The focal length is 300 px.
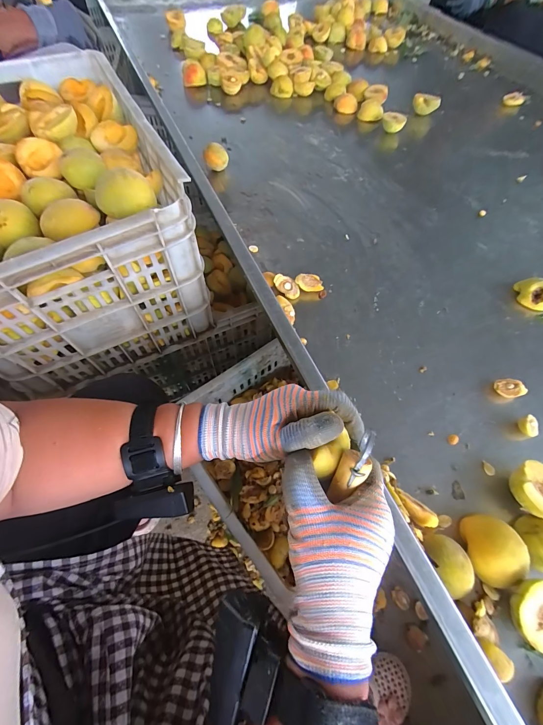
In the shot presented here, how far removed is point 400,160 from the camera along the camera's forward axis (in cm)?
70.9

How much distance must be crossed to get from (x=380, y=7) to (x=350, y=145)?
1.04m

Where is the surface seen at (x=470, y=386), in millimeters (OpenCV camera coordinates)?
(276, 34, 412)

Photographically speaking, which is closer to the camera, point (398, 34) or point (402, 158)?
point (402, 158)

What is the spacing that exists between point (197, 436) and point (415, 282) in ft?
1.46

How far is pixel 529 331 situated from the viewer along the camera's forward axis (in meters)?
0.46

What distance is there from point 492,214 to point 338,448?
655 millimetres

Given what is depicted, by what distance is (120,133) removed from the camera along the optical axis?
468 millimetres

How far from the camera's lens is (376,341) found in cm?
44.6

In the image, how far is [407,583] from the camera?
613mm

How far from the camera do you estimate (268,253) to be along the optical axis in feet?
1.77

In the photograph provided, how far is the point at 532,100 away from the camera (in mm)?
856

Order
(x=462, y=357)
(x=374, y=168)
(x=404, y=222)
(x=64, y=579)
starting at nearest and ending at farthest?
(x=64, y=579), (x=462, y=357), (x=404, y=222), (x=374, y=168)

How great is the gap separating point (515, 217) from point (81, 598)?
920mm

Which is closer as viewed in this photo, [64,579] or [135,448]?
[135,448]

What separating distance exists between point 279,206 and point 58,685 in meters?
0.72

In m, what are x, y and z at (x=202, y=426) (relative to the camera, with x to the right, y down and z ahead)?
(-0.066, 0.061, 0.285)

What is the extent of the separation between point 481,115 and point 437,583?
114.7cm

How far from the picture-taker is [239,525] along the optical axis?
0.44m

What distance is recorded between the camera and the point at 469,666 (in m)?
0.23

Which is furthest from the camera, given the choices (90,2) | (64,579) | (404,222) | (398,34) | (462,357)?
(90,2)

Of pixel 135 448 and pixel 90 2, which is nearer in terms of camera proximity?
pixel 135 448

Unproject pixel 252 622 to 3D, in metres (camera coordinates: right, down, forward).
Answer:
(-0.012, 0.165, 0.189)
